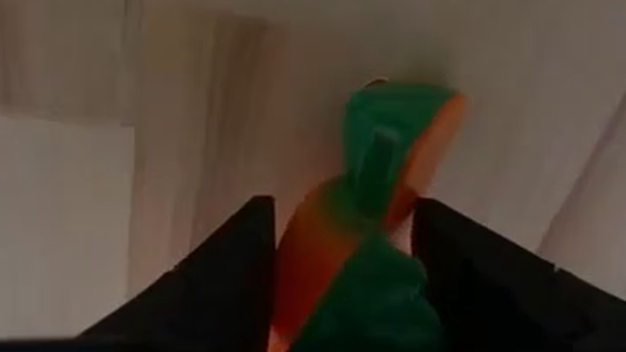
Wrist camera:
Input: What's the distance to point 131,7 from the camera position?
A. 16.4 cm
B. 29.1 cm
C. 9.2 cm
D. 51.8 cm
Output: C
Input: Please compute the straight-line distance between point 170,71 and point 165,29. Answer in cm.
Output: 0.8 cm
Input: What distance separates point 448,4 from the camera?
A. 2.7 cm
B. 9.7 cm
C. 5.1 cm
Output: B
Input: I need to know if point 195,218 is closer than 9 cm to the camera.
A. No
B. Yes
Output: A
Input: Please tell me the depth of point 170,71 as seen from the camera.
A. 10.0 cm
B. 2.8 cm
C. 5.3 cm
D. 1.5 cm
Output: A
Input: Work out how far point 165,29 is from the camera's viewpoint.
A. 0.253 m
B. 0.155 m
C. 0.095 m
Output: C
